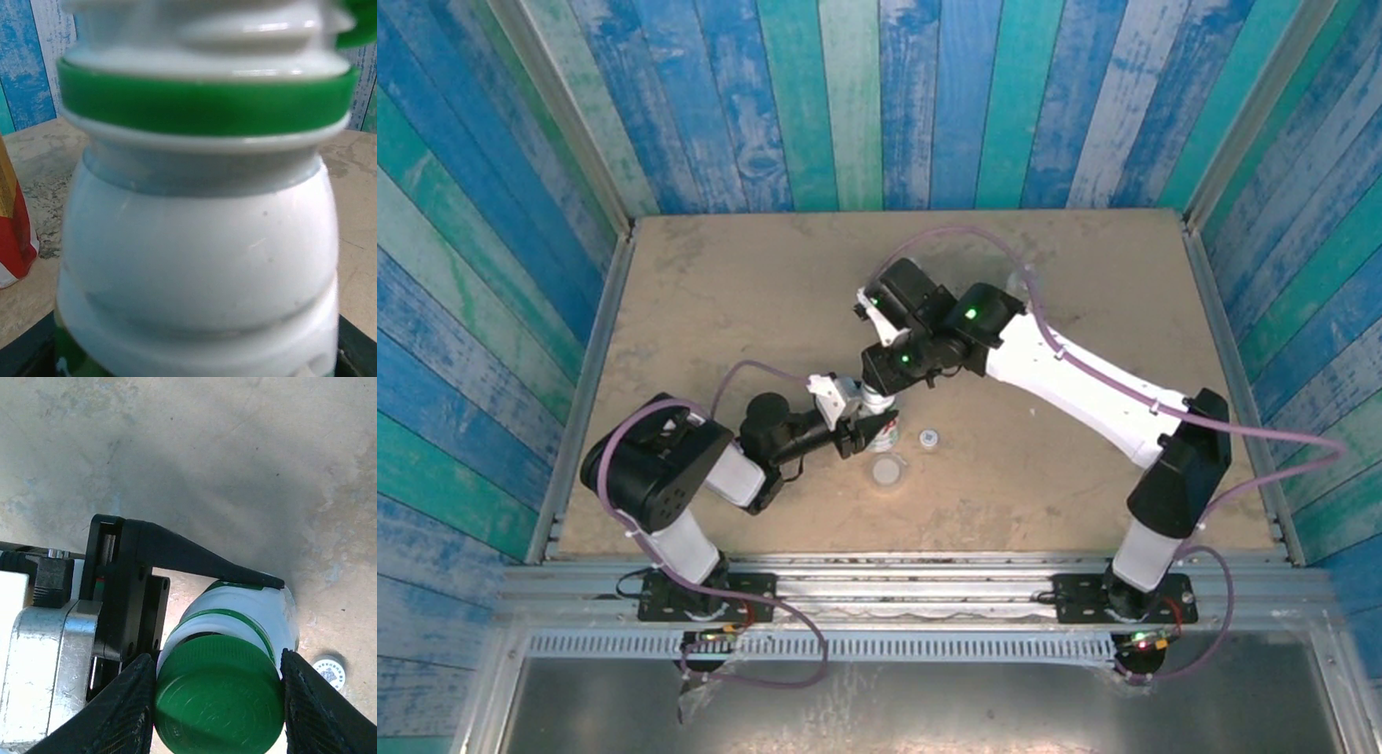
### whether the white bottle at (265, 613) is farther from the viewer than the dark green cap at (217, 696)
yep

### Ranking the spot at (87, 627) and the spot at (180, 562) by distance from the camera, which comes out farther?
the spot at (180, 562)

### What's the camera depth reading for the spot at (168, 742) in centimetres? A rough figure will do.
approximately 9 cm

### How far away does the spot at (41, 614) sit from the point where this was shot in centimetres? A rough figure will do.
approximately 10 cm

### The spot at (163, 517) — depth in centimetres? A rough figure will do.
approximately 32 cm

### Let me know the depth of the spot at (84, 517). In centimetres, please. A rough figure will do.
approximately 35 cm

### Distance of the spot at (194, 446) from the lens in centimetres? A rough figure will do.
approximately 31 cm

